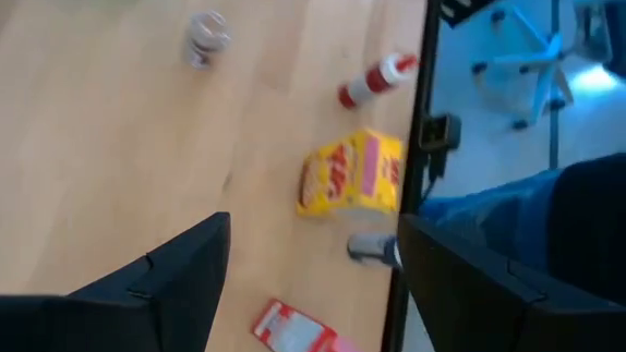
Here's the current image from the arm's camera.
[INFO] the yellow cereal carton width: 0.073 m
[INFO] the yellow cereal carton z-depth: 0.322 m
